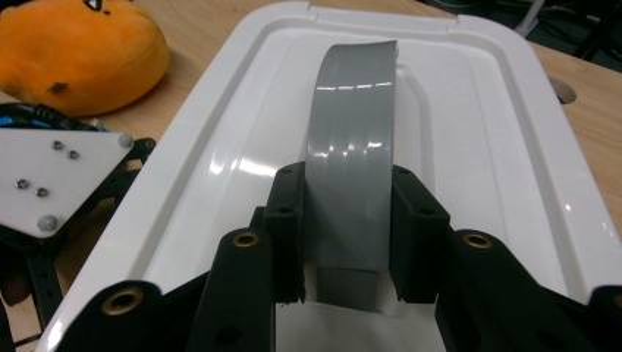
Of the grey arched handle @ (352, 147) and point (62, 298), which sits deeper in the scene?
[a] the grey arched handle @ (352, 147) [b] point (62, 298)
[b]
